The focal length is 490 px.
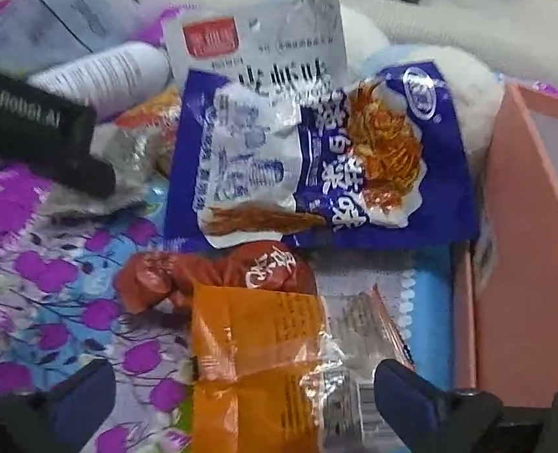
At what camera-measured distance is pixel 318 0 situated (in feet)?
0.966

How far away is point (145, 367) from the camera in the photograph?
22.8cm

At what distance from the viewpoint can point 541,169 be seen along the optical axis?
0.185m

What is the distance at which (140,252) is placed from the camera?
0.946ft

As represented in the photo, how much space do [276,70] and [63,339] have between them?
0.206 metres

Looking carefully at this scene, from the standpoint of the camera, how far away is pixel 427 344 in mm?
247

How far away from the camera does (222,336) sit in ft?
0.701

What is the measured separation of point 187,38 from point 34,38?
150mm

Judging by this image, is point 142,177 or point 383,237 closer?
point 383,237

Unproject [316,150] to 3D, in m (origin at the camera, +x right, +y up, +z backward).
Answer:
(0.021, 0.042, -0.266)

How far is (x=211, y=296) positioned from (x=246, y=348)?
3.2cm

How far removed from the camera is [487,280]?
0.752 ft

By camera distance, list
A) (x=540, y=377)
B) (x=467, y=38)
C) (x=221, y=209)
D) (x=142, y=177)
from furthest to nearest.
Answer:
(x=467, y=38) > (x=142, y=177) > (x=221, y=209) > (x=540, y=377)

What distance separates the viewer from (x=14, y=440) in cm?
6.6

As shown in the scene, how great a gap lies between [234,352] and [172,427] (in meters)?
0.045

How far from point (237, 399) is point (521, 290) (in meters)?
0.128

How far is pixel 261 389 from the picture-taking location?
19.8 cm

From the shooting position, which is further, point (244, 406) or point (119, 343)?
point (119, 343)

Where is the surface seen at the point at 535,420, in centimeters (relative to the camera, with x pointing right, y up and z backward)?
(5.0, -3.6, -7.8)

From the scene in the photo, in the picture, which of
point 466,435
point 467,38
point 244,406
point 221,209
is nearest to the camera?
point 466,435

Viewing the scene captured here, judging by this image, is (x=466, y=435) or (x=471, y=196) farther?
(x=471, y=196)

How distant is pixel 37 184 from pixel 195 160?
0.437 ft

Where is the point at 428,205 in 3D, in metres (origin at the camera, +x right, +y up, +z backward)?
(0.087, 0.012, -0.272)
